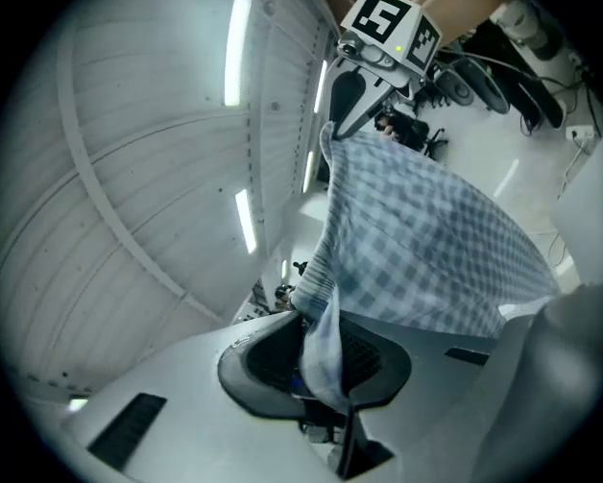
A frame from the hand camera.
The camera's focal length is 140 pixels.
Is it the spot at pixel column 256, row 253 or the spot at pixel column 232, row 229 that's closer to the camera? The spot at pixel column 232, row 229 is the nearer one.
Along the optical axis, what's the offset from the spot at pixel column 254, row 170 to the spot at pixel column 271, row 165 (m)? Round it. The spot at pixel column 271, row 165 sits 0.5 m further back.
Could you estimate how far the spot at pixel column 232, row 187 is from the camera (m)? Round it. Approximately 2.1 m.
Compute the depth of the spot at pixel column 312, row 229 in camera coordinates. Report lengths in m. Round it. The camera is 4.4 m from the spot at pixel column 312, row 229.
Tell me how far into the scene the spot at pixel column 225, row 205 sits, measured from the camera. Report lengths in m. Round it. The spot at pixel column 225, row 205 sits about 2.1 m away.
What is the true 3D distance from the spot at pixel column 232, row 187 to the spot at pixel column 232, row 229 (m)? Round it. My estimate is 0.8 m.
